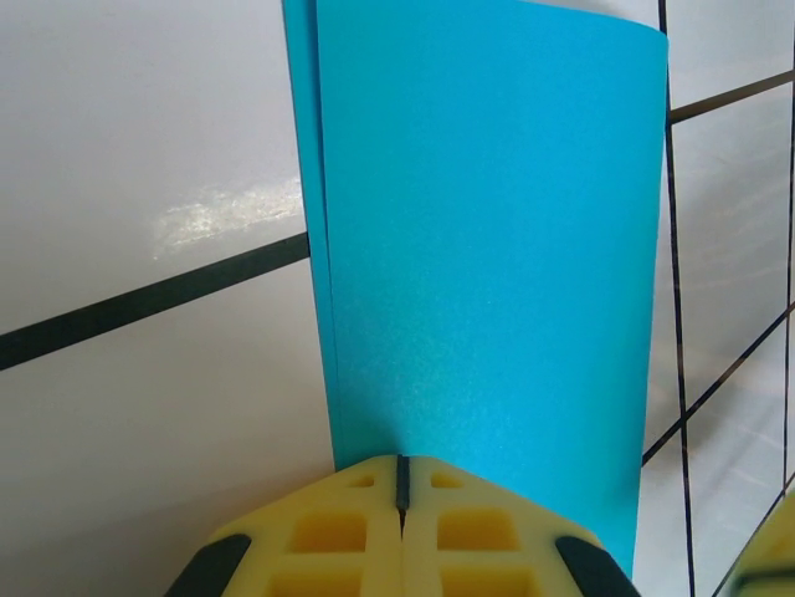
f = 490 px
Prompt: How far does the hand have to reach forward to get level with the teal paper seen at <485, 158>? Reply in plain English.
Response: The teal paper seen at <485, 158>: 0.032 meters.

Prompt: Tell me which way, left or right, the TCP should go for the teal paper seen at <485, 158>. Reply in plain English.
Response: Right, as far as I can tell.

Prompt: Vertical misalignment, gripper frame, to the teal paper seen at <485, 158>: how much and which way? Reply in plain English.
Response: It's 0.054 meters up.

